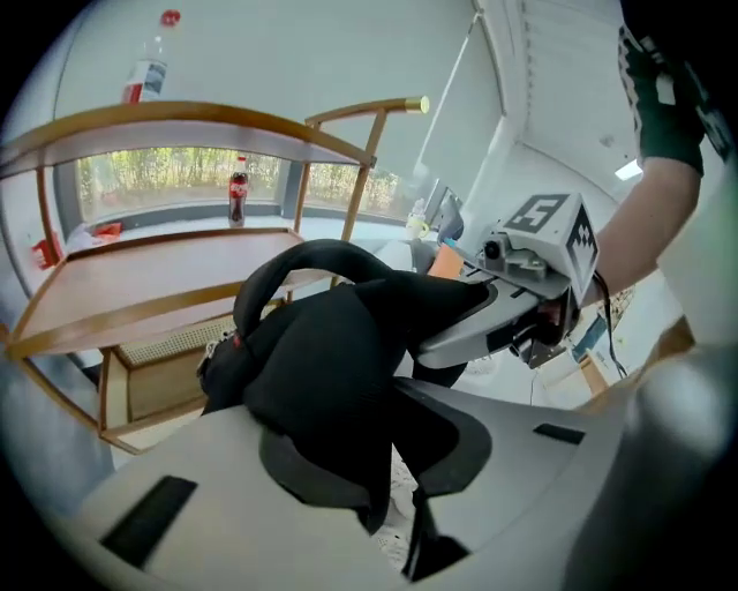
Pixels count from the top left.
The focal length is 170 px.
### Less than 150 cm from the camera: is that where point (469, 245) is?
no

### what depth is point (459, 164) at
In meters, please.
1.617 m

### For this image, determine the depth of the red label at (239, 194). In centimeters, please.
45.0 cm

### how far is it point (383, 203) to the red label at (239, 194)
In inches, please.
46.8 in

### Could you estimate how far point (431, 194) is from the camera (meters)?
1.816 m

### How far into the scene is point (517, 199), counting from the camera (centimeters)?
272.4 cm

